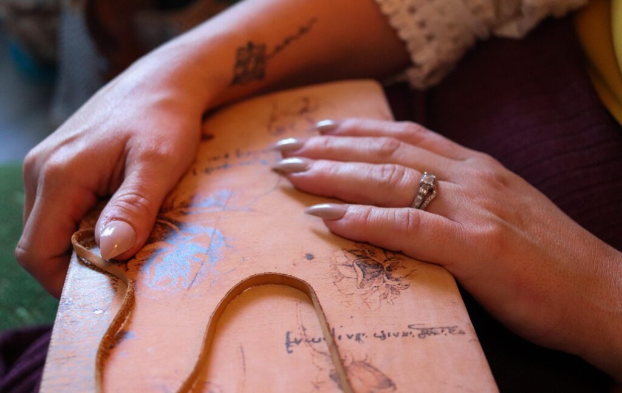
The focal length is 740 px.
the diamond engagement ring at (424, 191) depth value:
14 inches.
